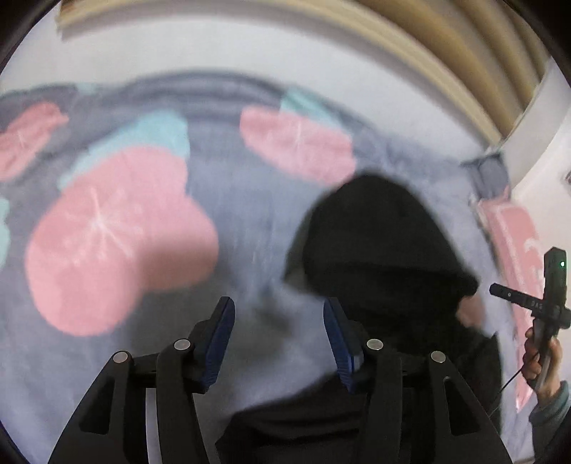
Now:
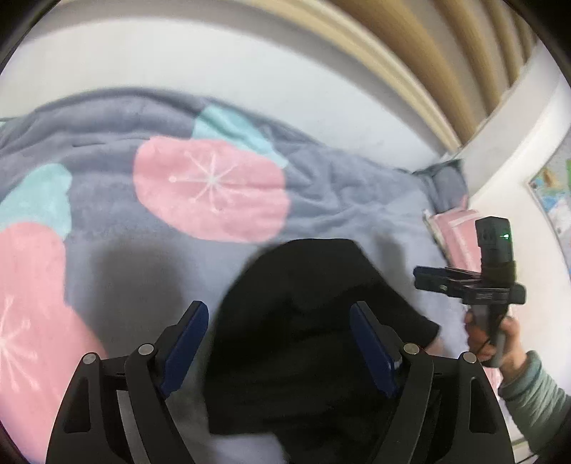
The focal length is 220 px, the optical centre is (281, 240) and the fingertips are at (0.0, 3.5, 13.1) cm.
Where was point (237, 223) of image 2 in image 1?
[319, 168]
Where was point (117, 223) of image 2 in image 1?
[229, 154]
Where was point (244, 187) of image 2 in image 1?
[323, 147]
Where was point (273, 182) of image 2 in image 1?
[344, 147]
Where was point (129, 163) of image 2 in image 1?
[235, 120]
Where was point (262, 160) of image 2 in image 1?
[334, 132]
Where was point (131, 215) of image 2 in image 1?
[240, 151]
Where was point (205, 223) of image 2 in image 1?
[295, 165]
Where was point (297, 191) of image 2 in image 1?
[363, 156]
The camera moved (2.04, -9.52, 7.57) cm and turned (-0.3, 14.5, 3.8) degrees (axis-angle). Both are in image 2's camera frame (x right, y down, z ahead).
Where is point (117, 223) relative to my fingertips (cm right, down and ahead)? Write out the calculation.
In image 1: (229, 154)
Lens distortion: too large to triangulate
Depth ~ 17.8 cm
Right of the camera ~ -16.7 cm
Down from the camera ~ -1.7 cm
Offset = (right, down, depth) - fingertips = (-16.7, -1.7, 17.8) - (0.0, 3.5, 13.1) = (-16.7, -5.2, 4.7) cm
If I closed now, would that point be between the fingertips? no
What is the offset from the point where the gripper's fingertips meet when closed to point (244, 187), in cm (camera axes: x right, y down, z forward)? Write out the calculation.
In image 1: (323, 147)
Lens distortion: too large to triangulate
Depth ~ 28.9 cm
Right of the camera ~ -4.9 cm
Down from the camera ~ -7.2 cm
Offset = (right, down, depth) - fingertips = (-4.9, -7.2, 28.9) - (0.0, 3.5, 13.1) = (-4.9, -10.7, 15.8) cm
If I closed now, would that point be between the fingertips? no
